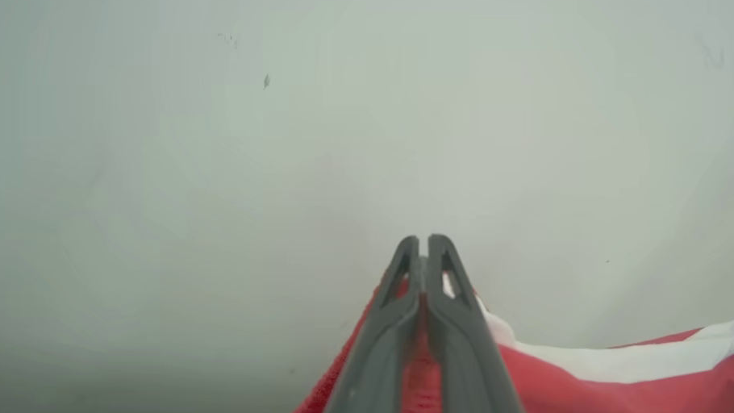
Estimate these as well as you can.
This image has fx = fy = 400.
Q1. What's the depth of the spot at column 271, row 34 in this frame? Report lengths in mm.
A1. 315

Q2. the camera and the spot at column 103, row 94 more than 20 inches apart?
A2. nope

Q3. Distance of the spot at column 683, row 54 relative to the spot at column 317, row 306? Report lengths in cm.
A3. 50.9

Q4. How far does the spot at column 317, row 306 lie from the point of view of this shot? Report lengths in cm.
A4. 46.2

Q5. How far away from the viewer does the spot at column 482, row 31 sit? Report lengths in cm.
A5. 35.1

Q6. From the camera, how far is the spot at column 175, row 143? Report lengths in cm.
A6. 33.3

